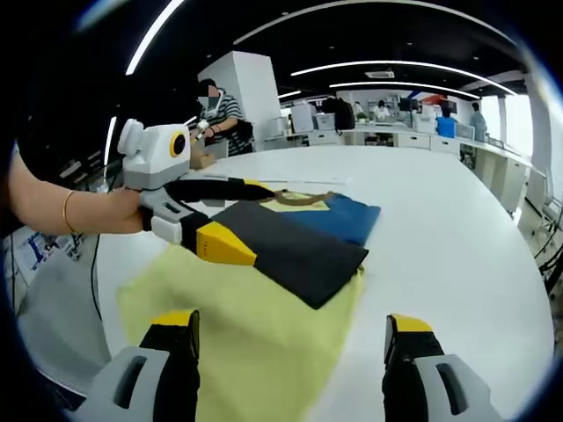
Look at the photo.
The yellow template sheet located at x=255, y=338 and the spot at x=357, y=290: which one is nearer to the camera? the yellow template sheet located at x=255, y=338
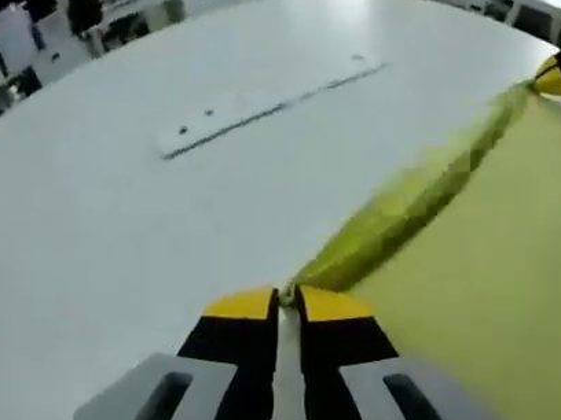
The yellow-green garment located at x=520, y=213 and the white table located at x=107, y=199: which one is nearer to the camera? the yellow-green garment
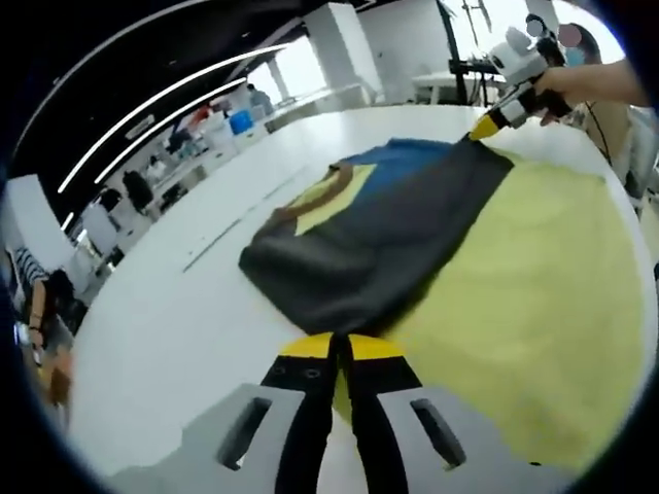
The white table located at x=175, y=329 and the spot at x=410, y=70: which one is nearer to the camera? the white table located at x=175, y=329
